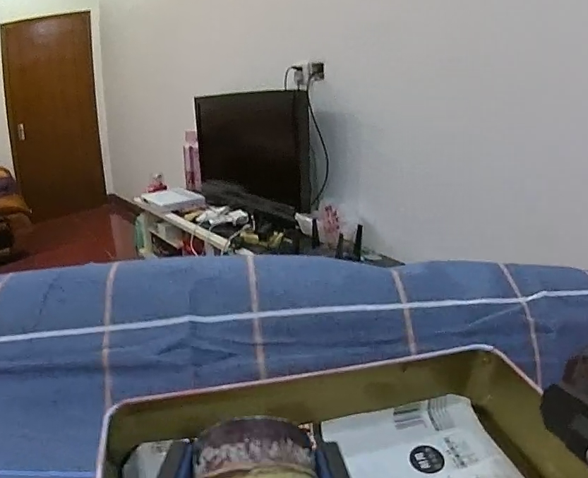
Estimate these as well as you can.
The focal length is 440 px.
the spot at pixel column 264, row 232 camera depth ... 1525 mm
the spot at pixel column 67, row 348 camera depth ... 226 mm
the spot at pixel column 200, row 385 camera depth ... 222 mm
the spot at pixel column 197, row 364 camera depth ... 228 mm
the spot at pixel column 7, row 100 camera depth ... 3302 mm
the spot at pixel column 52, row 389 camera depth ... 214 mm
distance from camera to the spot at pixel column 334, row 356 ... 239 mm
